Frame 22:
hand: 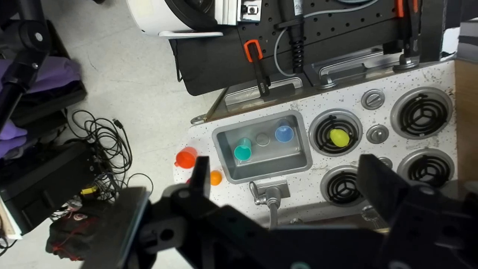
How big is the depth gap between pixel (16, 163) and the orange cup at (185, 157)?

0.53 m

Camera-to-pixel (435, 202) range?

0.11 m

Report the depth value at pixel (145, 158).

1.48 m

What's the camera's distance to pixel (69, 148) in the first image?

1.40 m

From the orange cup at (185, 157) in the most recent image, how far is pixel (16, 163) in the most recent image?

1.05 m

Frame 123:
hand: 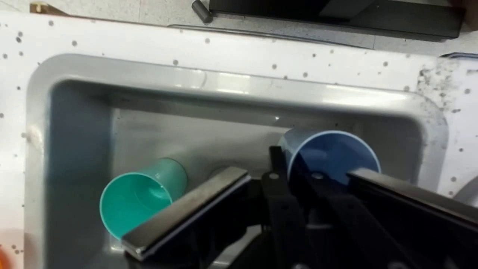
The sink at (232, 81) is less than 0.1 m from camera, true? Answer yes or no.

no

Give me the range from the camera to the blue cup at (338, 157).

0.18 m

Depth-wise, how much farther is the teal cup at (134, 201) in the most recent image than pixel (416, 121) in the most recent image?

0.05 m

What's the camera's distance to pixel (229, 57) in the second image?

0.17 m

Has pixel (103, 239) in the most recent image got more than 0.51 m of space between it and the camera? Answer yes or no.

no

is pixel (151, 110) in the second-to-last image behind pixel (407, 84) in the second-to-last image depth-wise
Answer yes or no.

yes

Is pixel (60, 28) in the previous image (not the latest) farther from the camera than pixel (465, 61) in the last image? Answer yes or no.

yes

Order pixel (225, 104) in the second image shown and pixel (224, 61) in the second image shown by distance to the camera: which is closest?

pixel (224, 61) in the second image shown

